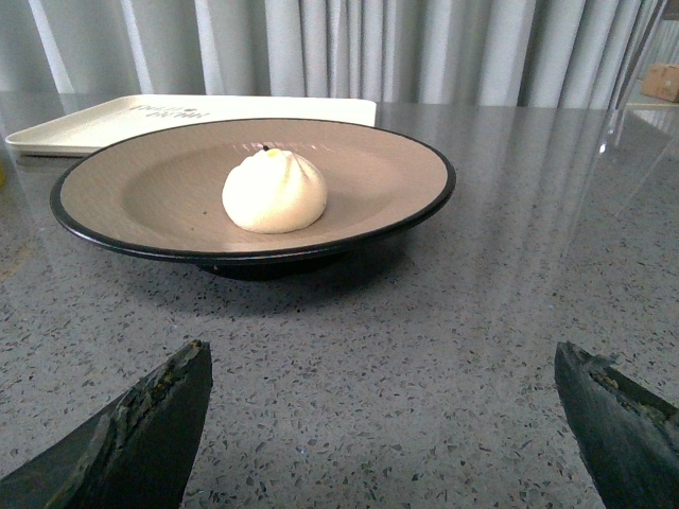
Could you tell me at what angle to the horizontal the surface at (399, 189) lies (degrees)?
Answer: 30 degrees.
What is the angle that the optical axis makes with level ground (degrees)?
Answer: 30 degrees.
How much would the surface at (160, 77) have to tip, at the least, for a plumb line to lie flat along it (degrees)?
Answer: 2 degrees.
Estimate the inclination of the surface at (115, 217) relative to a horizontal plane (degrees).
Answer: 29 degrees.
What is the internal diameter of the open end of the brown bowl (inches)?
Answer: 8 inches.
